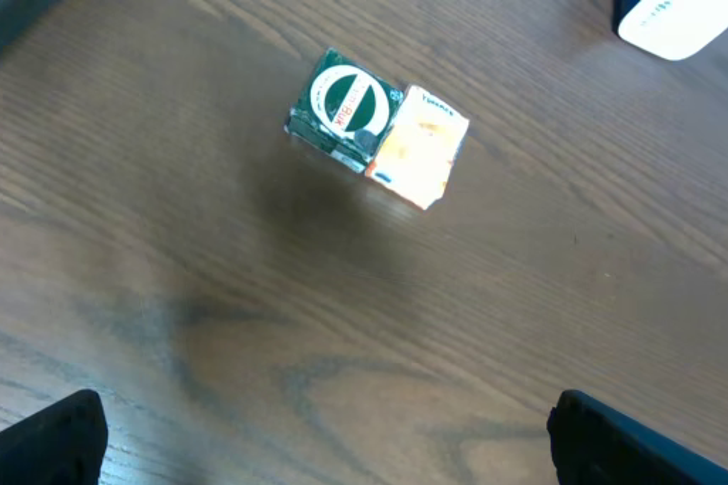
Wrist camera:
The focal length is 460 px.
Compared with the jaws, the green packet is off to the right.
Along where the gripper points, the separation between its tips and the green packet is 24.9 centimetres.
